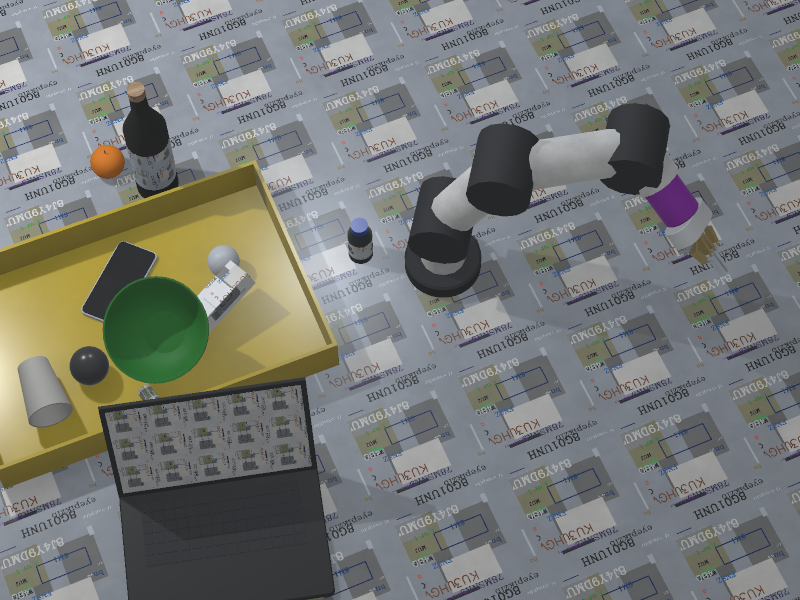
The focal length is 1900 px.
1. Is the width of the bowl at (155, 330) above 0.24 ft?
yes
2. Exceeds 0.42 ft in width: the ball at (89, 365)?
no
3. Camera distance of the phone at (117, 276)? (Unit: feet)
11.0 ft
